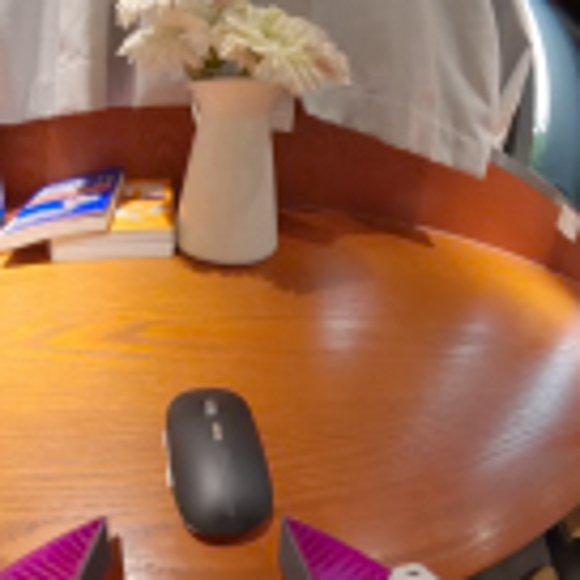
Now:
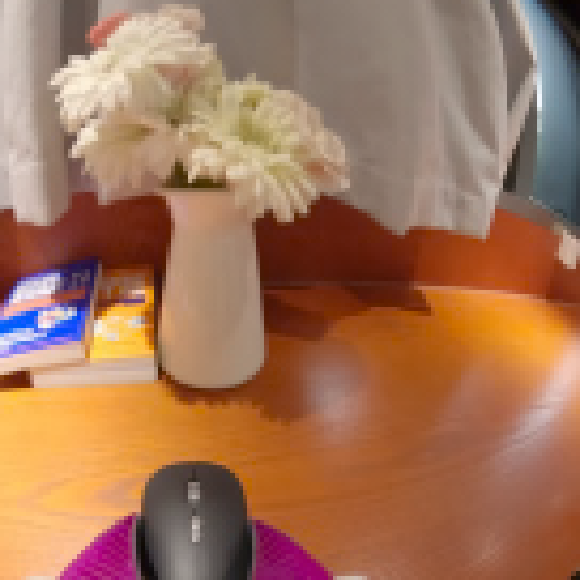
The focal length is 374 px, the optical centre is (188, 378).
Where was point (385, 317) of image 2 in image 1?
[390, 241]
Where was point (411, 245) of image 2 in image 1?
[414, 183]
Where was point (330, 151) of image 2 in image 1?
[334, 56]
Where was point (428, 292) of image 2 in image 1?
[432, 234]
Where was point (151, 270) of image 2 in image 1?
[170, 180]
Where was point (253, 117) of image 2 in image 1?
[273, 27]
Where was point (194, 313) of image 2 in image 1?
[213, 188]
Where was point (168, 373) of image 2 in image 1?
[184, 250]
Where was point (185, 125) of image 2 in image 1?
[220, 24]
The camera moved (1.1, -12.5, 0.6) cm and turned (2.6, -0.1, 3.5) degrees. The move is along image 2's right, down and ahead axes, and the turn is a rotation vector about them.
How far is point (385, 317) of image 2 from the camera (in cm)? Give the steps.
In image 1: (390, 241)
Lens distortion: too large to triangulate
Depth by eye ≈ 52.1 cm
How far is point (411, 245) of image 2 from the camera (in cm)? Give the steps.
In image 1: (414, 183)
Lens distortion: too large to triangulate
Depth by eye ≈ 55.5 cm
